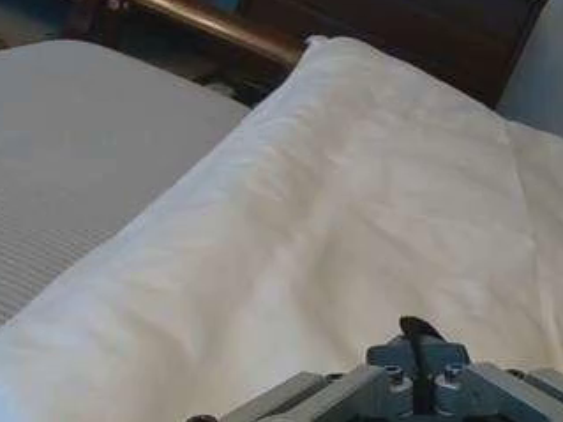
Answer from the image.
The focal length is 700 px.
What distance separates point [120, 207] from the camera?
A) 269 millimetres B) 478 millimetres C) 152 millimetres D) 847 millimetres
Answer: D) 847 millimetres
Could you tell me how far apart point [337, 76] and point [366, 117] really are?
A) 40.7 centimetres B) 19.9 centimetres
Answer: B) 19.9 centimetres
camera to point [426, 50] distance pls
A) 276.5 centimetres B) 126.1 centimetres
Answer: A) 276.5 centimetres
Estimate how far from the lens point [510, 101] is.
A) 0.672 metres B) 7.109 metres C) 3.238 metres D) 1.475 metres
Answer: C) 3.238 metres
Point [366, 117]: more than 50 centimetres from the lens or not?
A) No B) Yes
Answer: B) Yes
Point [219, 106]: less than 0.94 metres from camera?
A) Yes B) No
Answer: B) No
